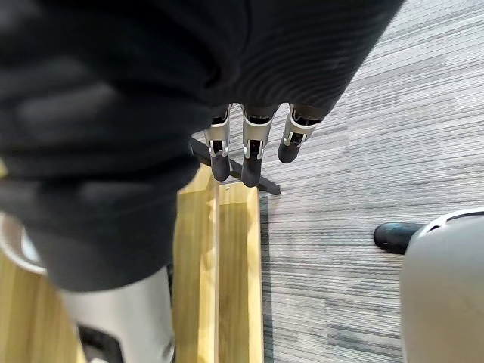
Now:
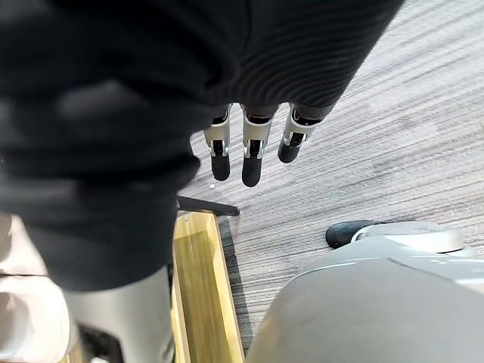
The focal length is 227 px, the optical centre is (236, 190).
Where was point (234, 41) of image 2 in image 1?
on the gripper
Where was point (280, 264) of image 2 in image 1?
[315, 252]
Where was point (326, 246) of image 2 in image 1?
[371, 244]
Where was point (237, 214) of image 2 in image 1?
[279, 193]
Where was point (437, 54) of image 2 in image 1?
out of view
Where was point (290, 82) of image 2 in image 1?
on the gripper
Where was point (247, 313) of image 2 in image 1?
[270, 292]
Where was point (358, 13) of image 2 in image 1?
on the gripper
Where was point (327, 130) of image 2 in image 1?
[399, 120]
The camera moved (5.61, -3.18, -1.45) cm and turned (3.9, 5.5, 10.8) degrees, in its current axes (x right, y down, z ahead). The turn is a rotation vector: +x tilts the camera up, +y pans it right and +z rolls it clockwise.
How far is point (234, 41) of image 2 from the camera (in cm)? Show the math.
In image 1: it moves with the camera, so can't triangulate
Depth ≈ 5.0 cm
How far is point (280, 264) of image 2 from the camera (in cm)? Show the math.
In image 1: (315, 252)
Lens distortion: small
Without the rotation = (315, 252) rotated by (-3.9, -5.5, -10.8) degrees = (304, 253)
Shift in x = 304 - 280 = 24 px
Pixels from centre = 304 - 236 = 68 px
Depth = (focal length · move right - pixels from centre · move ahead) / shift = (227 · 5.61 - 68 · (-1.45)) / 24 = (1273.47 - (-98.6)) / 24 = 1372.07 / 24 = 57.2 cm
